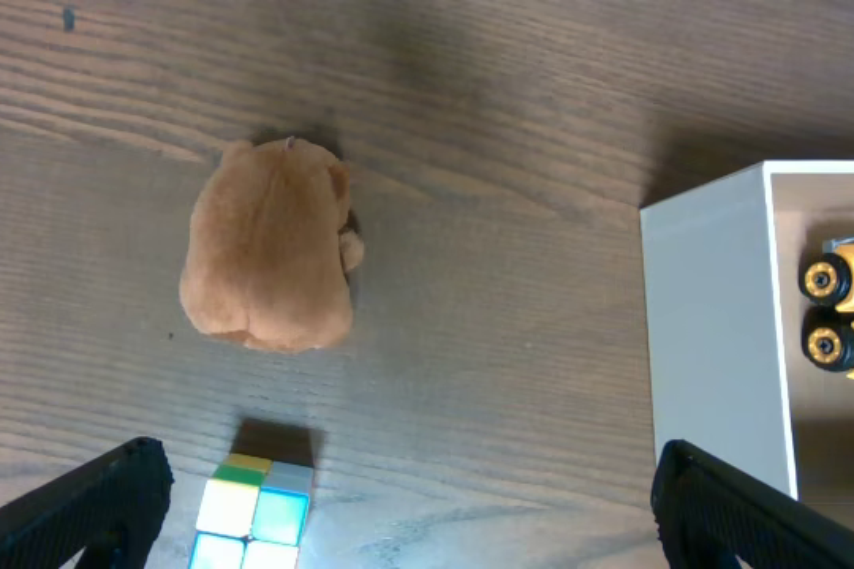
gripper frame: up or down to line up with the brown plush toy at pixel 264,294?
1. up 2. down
2
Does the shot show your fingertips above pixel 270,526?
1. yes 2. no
1
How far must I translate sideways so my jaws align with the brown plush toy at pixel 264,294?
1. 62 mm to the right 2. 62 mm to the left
2
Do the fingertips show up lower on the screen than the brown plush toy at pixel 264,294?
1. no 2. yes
2
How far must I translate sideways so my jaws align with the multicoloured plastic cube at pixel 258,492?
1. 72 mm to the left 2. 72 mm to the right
1
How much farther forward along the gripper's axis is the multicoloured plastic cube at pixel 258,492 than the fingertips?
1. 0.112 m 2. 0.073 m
1
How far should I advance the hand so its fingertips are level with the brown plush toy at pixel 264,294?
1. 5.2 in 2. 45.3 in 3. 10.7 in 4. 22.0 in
1
